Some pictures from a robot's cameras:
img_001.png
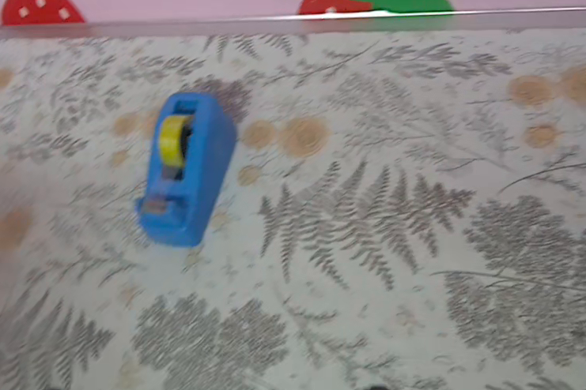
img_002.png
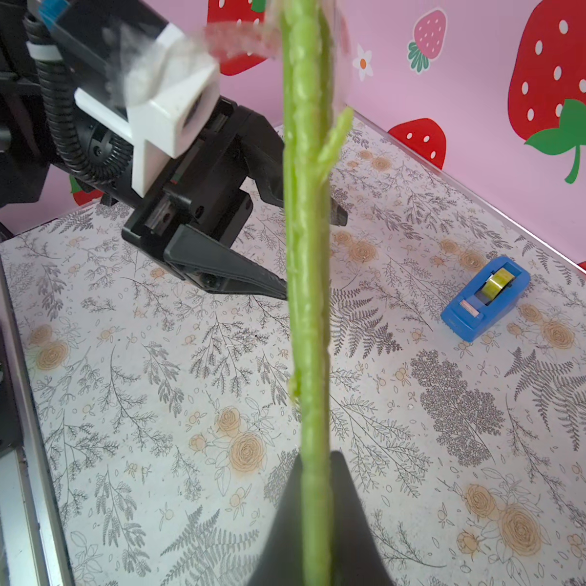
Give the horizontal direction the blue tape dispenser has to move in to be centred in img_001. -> right
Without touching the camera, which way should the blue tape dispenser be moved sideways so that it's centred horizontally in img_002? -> left
